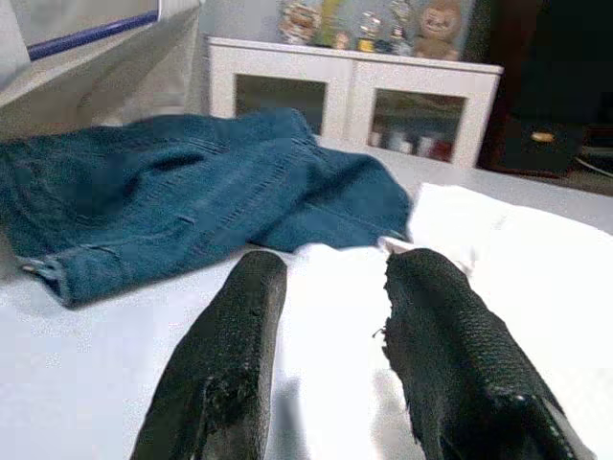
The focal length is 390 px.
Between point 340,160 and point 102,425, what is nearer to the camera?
point 102,425

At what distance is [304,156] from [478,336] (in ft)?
0.94

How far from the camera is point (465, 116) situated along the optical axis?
3.299 feet

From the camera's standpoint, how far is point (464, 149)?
103.6 cm

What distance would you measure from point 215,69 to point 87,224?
2.652 feet

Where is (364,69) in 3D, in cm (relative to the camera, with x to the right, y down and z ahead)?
(15.0, -39.3, 98.0)

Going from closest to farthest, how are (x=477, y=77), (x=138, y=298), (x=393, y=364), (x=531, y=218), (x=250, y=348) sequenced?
1. (x=250, y=348)
2. (x=393, y=364)
3. (x=138, y=298)
4. (x=531, y=218)
5. (x=477, y=77)

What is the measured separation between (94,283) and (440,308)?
0.22 m

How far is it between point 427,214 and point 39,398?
29.3cm

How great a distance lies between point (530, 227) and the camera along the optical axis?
32.8 centimetres

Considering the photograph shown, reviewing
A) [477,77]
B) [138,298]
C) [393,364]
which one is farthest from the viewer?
[477,77]

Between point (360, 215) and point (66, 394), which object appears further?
point (360, 215)

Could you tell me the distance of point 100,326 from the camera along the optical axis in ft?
0.68

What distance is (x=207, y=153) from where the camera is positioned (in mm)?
348

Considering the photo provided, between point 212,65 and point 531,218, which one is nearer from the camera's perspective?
point 531,218

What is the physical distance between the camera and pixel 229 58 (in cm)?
98.1

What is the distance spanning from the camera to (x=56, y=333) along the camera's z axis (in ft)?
0.65

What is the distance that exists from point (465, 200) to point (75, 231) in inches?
12.94

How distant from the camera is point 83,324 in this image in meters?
0.21

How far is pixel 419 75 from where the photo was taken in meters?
0.98

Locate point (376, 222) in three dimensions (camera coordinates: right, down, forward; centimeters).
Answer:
(6.2, -0.2, 33.6)

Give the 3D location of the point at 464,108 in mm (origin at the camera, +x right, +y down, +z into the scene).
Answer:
(411, -300, 1000)

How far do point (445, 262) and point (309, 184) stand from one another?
10.04 inches
